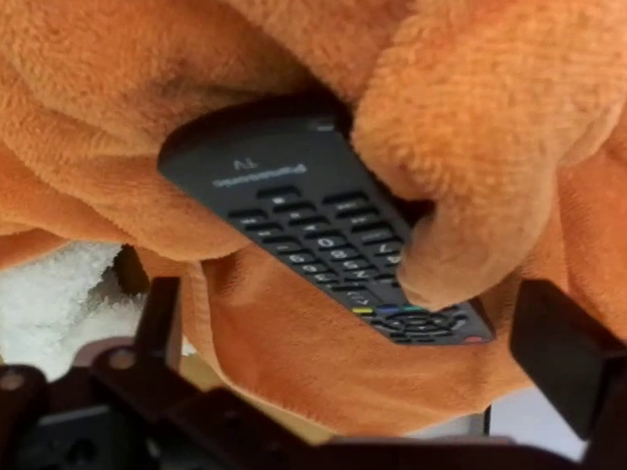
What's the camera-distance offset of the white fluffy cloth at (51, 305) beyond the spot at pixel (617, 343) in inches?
5.4
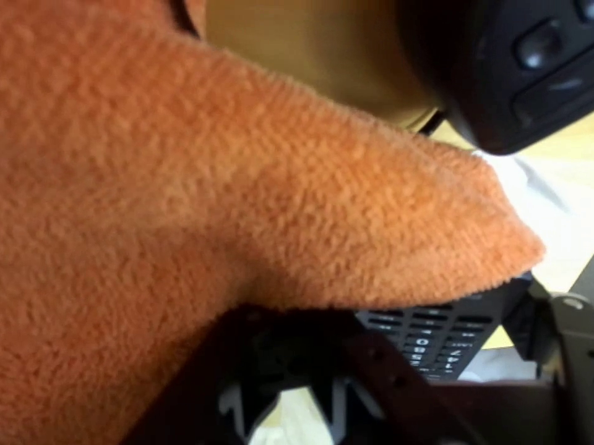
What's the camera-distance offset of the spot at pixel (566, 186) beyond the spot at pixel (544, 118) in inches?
3.1
